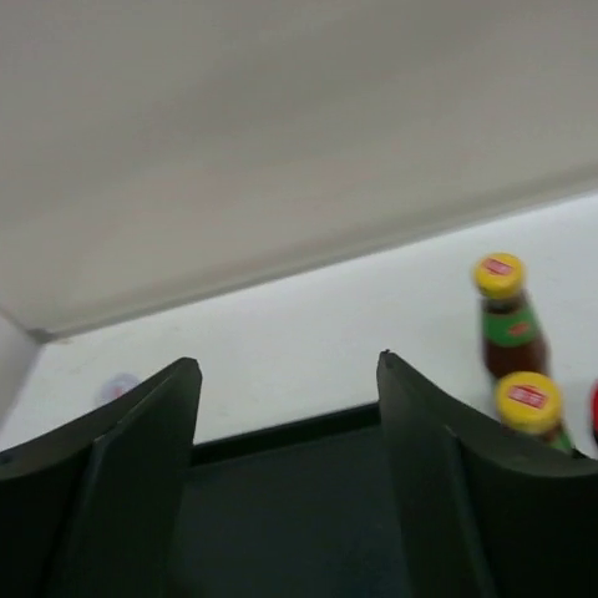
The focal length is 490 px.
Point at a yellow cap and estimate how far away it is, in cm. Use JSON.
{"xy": [498, 273], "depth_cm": 32.7}
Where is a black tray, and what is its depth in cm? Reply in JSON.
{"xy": [285, 516], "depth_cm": 48.1}
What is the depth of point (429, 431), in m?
0.089
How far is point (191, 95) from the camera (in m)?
0.551
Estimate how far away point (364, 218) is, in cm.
67.1
